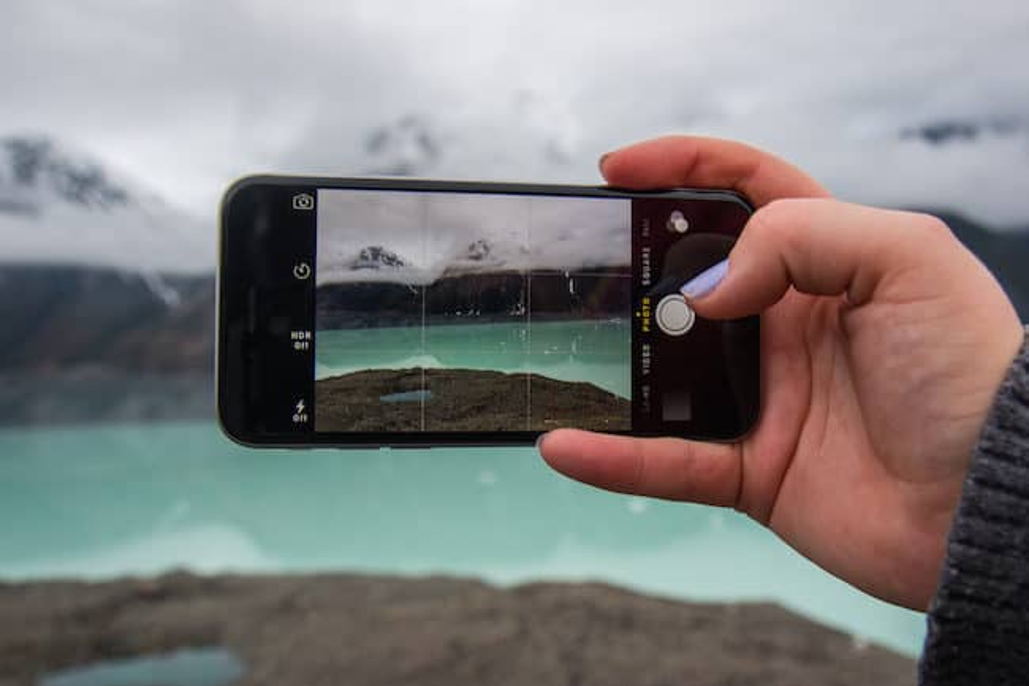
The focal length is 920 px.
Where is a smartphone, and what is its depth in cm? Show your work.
Position in the image: (474, 314)
Edge pixels: (222, 309), (754, 319)
Size in pixels = sqrt((754 - 222)^2 + (319 - 309)^2) = 532 px
Real size: about 13.7 cm
Distance from the camera = focal length * real size / size in pixels = 920 * 13.7 / 532 = 23.7 cm
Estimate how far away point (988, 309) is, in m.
0.196
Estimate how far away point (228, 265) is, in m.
0.232
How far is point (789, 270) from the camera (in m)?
0.211
